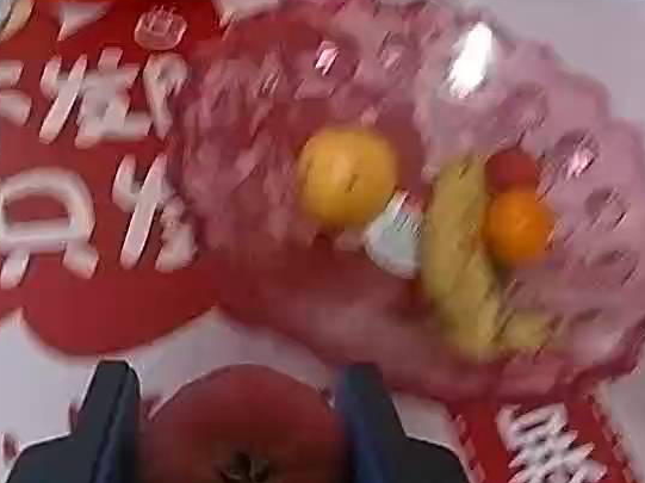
Suppose the small red fruit near [514, 171] gets packed so it sits right over the yellow-orange fruit near [347, 174]. In the photo, does the small red fruit near [514, 171] move right or left?
Left
If the yellow-orange fruit near [347, 174] were pushed directly away from the banana near [464, 264], would it move to the left or right in the image?
Left
If this photo were flipped upside down, would the banana near [464, 264] appear above the small red fruit near [514, 171]?
Yes
